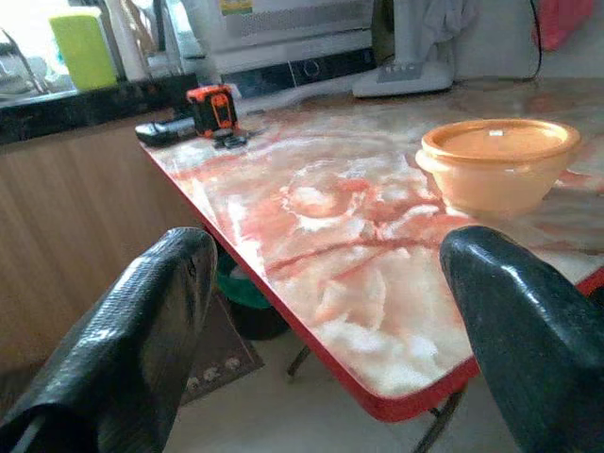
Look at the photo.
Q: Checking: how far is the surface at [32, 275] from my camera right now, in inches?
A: 40.7 inches or so.
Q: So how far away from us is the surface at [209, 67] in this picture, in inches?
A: About 39.8 inches from the camera.
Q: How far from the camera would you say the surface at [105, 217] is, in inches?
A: Maybe 41.6 inches.
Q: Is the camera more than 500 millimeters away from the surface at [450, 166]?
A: no
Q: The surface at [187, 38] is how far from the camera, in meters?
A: Its depth is about 1.032 meters.
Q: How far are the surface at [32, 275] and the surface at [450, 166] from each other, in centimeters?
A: 113.0 centimeters or so.
